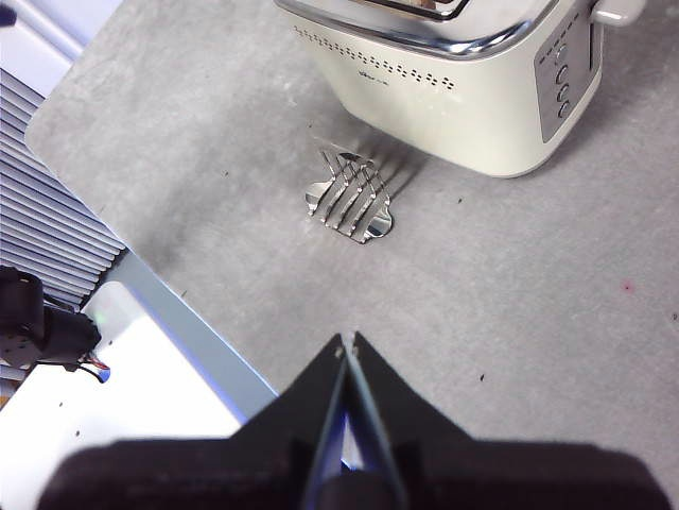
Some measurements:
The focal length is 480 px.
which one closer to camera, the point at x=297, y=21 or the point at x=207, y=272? Pretty sure it's the point at x=297, y=21.
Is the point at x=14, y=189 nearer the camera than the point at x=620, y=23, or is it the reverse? It looks like the point at x=620, y=23 is nearer.
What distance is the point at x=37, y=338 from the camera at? Roughly 50.8 cm from the viewpoint.
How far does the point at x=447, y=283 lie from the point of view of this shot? The camera is 43.4 cm from the point at x=447, y=283.
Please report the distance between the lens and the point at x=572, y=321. Approximately 38.2 cm.
